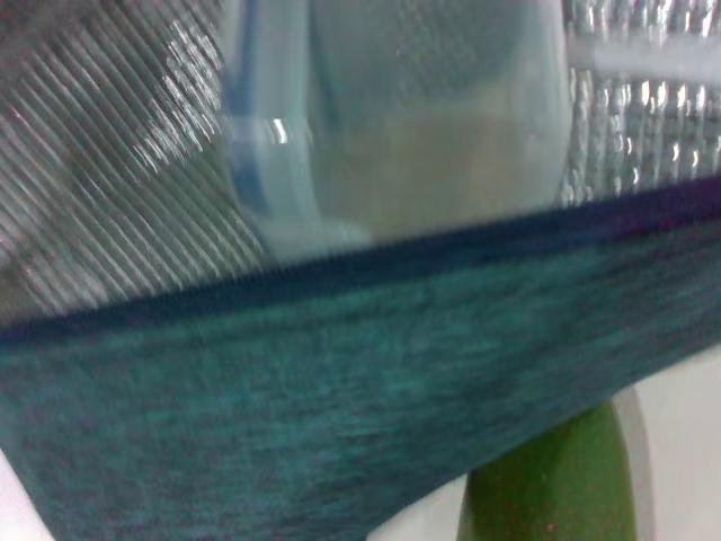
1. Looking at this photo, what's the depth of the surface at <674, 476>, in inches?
I'd say 8.7 in.
